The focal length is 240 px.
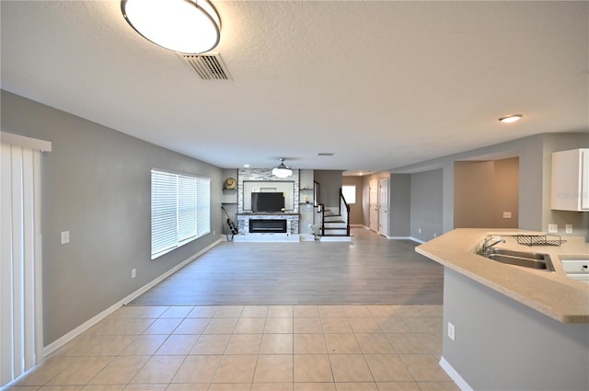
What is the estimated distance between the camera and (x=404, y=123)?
2.75 metres

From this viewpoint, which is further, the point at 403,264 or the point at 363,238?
the point at 363,238

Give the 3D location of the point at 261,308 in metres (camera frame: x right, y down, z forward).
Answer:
(-0.44, 1.51, 3.16)

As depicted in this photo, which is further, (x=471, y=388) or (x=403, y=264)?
(x=403, y=264)

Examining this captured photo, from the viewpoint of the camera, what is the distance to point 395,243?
7375 millimetres

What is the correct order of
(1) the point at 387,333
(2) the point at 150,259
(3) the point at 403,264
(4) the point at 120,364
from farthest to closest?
(3) the point at 403,264, (2) the point at 150,259, (1) the point at 387,333, (4) the point at 120,364

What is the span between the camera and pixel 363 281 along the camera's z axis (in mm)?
4137

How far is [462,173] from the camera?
16.4 feet

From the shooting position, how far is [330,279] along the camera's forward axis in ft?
14.1

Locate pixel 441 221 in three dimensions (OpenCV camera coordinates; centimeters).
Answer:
(402, 71, 647)

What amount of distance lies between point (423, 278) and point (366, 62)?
416cm

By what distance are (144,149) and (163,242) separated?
171cm

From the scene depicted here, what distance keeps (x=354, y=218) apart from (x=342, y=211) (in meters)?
2.52

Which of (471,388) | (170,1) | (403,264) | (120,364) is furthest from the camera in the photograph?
(403,264)

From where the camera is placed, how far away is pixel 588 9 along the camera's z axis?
104 cm

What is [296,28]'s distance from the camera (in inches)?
45.8

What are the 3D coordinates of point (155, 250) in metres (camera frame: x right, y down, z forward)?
(-2.42, 0.97, 4.13)

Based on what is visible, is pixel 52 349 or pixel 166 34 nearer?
pixel 166 34

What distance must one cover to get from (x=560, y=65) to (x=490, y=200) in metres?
4.65

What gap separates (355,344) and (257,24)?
9.18 ft

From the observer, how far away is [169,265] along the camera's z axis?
452cm

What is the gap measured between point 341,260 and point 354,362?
11.0ft

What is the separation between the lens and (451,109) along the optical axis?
2.25 m
